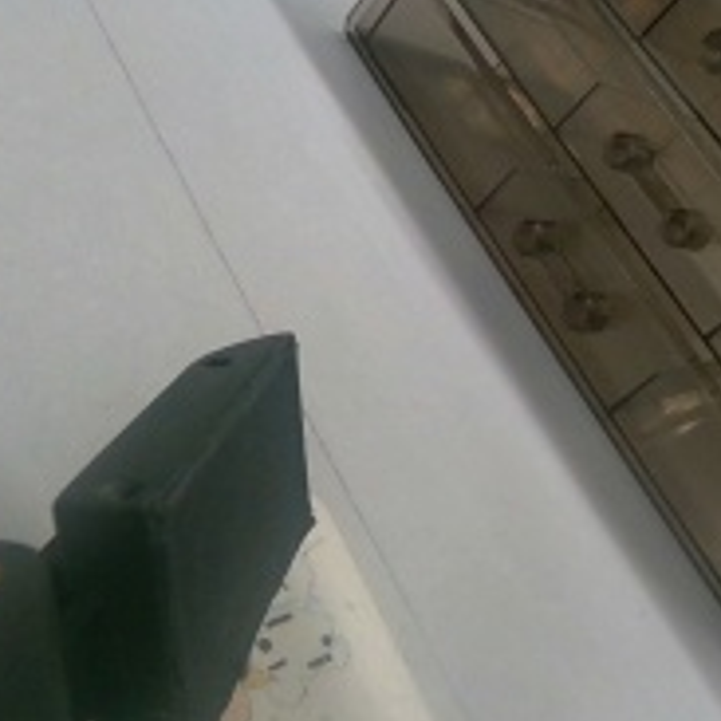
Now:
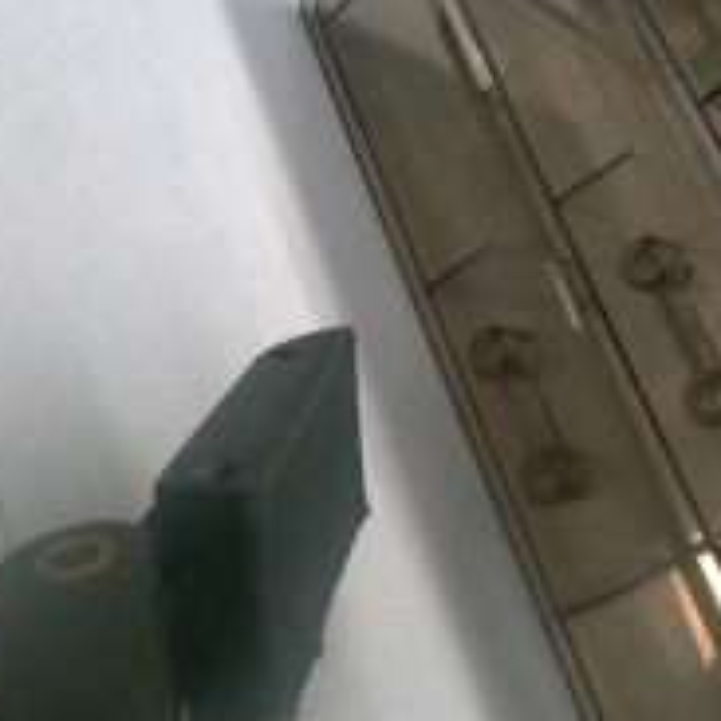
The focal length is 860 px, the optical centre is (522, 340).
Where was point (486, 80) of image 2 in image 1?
[494, 59]
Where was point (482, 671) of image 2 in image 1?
[560, 443]
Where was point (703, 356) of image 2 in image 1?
[668, 203]
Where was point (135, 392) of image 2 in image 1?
[314, 277]
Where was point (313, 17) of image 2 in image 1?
[357, 38]
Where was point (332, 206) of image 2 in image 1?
[400, 165]
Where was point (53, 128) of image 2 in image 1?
[226, 130]
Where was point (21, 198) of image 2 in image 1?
[223, 172]
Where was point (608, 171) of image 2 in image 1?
[586, 99]
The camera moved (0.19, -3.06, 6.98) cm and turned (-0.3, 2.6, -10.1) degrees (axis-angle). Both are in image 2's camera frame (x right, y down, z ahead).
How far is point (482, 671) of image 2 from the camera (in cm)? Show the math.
In image 1: (560, 443)
Lens distortion: small
With the camera's turn undone = (560, 443) rotated by (0.3, -2.6, 10.1) degrees = (503, 440)
Shift in y = 440 - 671 = -231 px
Pixels from centre = 440 - 340 = 100 px
Depth = (focal length * move down - pixels from centre * move ahead) / shift = (860 * (-3.06) - 100 * 6.98) / (-231) = (-2631.6 - 698) / (-231) = -3329.6 / (-231) = 14.4 cm
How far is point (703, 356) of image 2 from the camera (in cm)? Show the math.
In image 1: (668, 203)
Lens distortion: small
With the camera's turn undone = (668, 203) rotated by (0.3, -2.6, 10.1) degrees = (650, 224)
Shift in y = 224 - 356 = -132 px
Pixels from centre = 224 - 340 = -116 px
Depth = (focal length * move down - pixels from centre * move ahead) / shift = (860 * (-3.06) - (-116) * 6.98) / (-132) = (-2631.6 - (-809.68)) / (-132) = -1821.92 / (-132) = 13.8 cm
